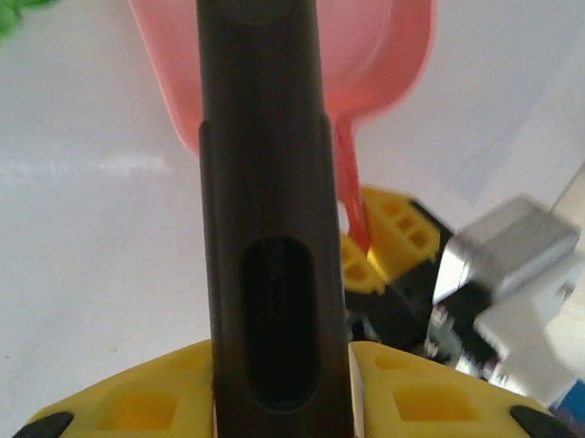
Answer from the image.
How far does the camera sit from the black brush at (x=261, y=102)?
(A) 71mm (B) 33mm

A

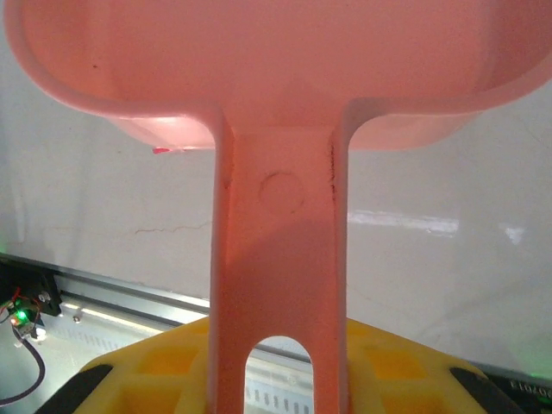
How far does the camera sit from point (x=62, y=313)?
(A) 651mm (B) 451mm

B

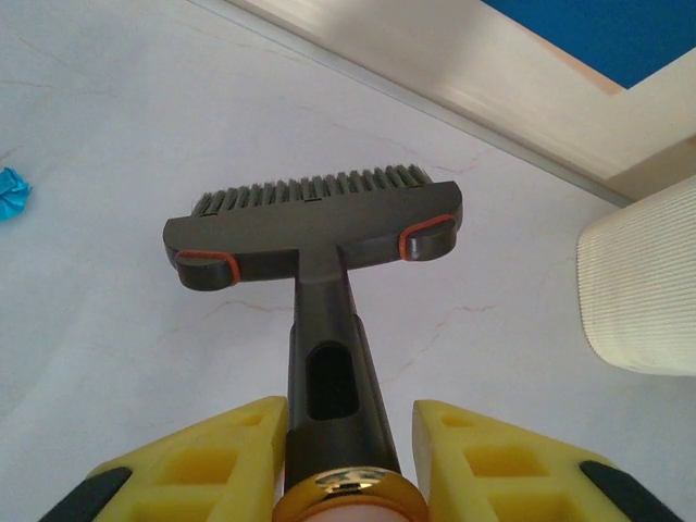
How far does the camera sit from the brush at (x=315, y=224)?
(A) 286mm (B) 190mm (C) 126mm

B

